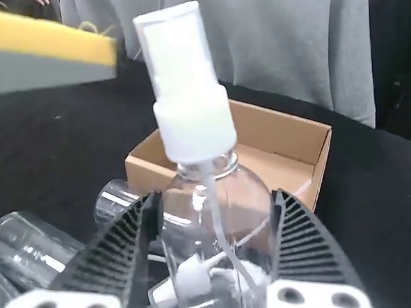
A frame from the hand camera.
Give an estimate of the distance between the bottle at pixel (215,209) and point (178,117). About 3.4 cm.
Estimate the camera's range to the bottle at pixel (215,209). About 10.1 cm.
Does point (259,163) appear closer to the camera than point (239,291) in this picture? No.
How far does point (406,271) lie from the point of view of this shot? About 25.5 cm.
